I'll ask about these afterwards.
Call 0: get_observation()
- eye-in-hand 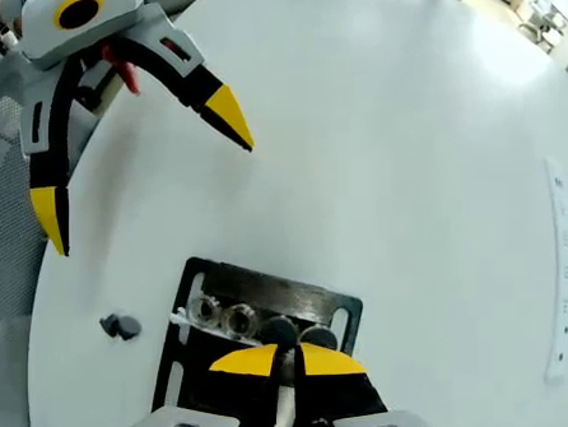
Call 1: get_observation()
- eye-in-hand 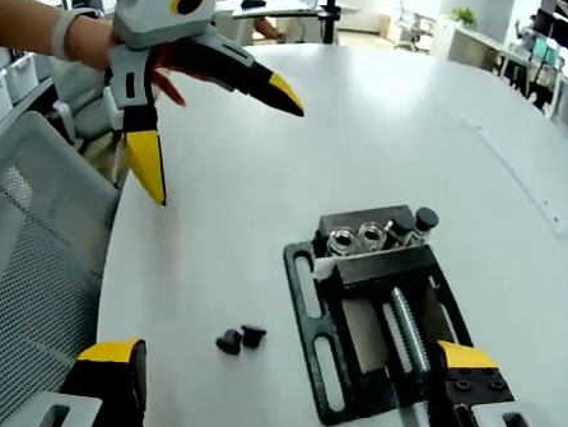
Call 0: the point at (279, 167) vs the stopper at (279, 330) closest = stopper at (279, 330)
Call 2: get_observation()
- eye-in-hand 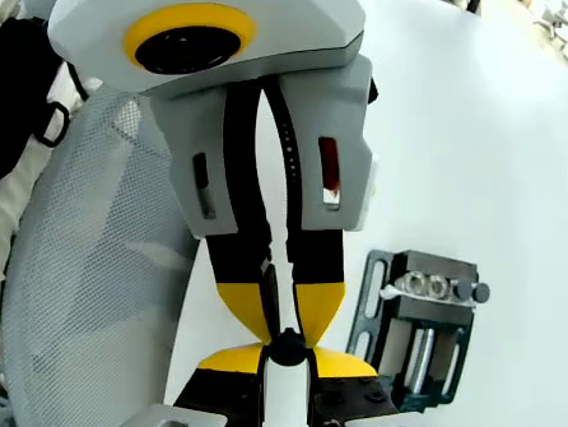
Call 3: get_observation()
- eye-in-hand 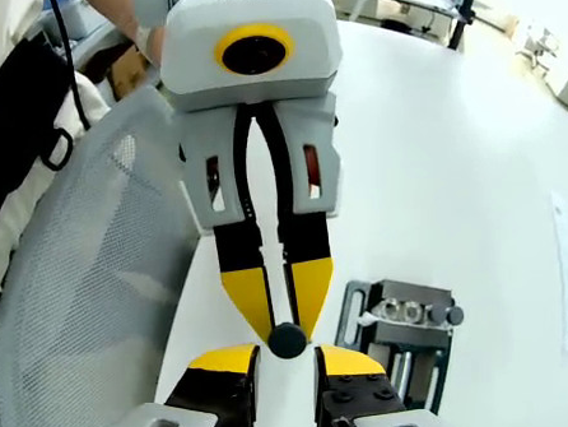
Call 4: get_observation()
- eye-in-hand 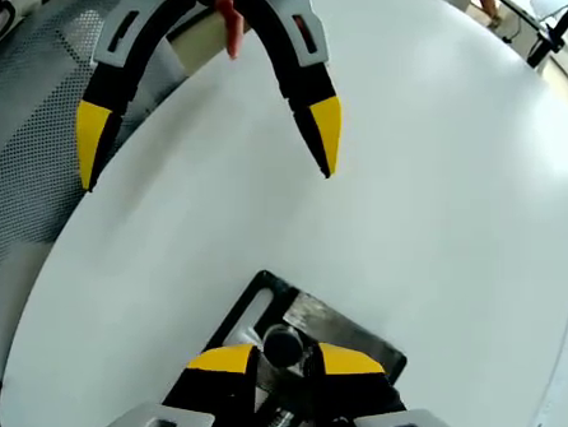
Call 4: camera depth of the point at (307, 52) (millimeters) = 134
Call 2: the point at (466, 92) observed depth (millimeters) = 336
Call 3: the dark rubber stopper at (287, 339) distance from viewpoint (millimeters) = 117
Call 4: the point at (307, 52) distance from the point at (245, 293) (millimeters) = 163
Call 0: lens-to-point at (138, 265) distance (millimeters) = 203
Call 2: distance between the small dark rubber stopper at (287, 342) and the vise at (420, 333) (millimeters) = 168
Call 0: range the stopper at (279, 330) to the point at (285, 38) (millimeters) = 327
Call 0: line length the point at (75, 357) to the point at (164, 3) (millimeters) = 1566
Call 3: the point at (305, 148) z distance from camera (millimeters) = 132
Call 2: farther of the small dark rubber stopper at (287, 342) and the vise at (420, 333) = vise
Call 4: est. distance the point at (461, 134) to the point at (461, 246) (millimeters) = 135
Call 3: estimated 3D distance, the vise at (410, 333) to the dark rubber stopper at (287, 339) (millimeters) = 164
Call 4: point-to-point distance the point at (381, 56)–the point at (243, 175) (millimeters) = 235
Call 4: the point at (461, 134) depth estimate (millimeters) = 255
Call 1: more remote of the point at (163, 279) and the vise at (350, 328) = point at (163, 279)
